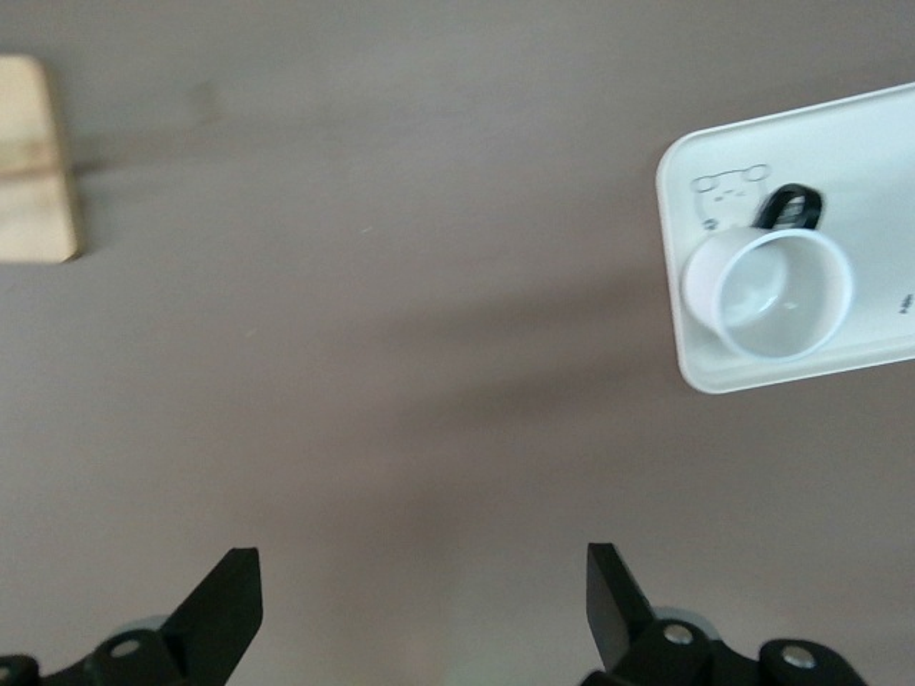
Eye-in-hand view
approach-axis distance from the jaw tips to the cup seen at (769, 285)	31.0 centimetres.
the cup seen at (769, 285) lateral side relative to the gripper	Right.
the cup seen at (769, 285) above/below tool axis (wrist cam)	9.0 centimetres up.
